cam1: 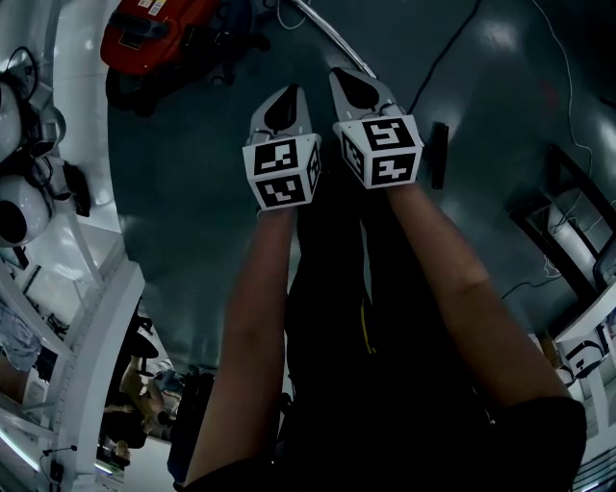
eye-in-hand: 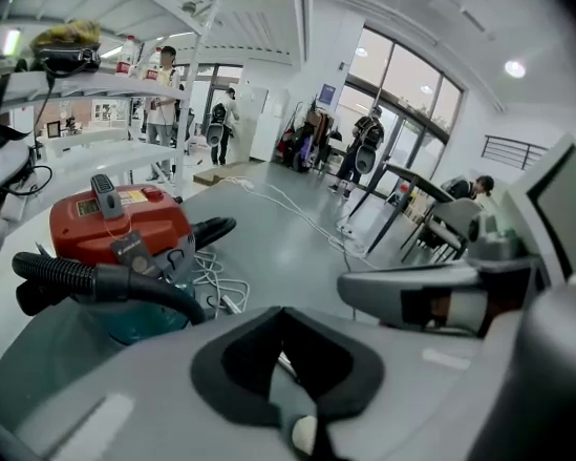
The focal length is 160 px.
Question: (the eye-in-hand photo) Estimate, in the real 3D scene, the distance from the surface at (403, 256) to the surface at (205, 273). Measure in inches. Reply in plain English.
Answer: The distance is about 70.0 inches.

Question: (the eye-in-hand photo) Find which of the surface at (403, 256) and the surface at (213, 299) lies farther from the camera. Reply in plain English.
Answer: The surface at (403, 256), by depth.

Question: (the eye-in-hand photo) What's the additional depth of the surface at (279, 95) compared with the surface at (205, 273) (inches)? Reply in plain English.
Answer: It's 90.2 inches deeper.

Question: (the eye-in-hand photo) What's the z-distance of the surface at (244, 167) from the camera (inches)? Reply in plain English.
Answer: Depth: 104.9 inches.

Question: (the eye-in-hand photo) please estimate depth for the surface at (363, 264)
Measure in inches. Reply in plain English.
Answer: Looks like 43.9 inches.

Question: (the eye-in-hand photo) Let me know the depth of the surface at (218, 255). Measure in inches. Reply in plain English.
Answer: Maybe 29.2 inches.

